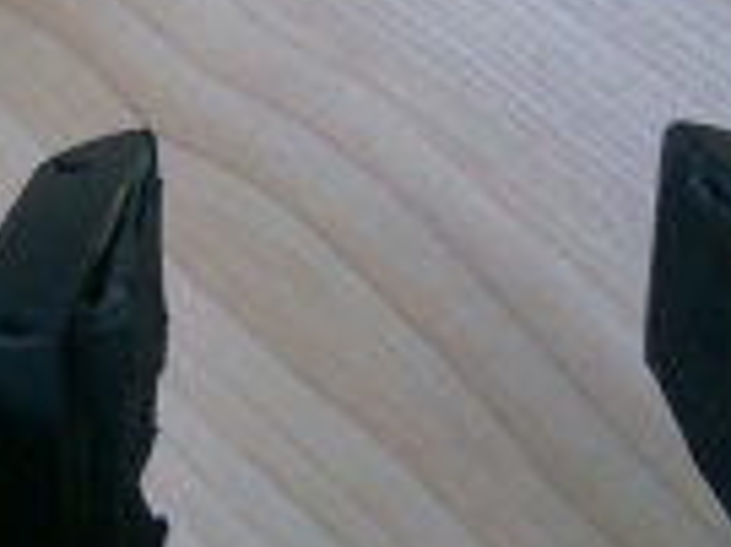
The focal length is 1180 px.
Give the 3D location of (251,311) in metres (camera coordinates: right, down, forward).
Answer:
(-0.019, 0.006, 0.195)

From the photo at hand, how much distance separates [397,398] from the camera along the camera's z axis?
189mm

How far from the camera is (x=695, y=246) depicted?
0.10m

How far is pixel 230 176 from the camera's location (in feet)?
0.66

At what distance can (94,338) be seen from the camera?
3.01 inches

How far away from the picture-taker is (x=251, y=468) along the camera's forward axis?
188 millimetres

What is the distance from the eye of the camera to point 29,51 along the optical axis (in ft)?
0.70

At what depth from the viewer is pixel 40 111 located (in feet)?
0.69

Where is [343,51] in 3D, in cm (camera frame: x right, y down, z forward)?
(-0.4, -4.0, 20.7)

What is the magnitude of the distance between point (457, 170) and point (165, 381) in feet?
0.20

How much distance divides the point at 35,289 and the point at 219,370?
11.6 cm

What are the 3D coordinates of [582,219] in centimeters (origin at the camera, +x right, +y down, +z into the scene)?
(3.5, -0.9, 19.3)

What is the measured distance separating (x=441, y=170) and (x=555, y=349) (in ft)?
0.12

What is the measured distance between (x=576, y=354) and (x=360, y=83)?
59mm

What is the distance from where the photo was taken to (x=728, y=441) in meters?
0.09

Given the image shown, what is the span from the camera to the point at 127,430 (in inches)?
3.29
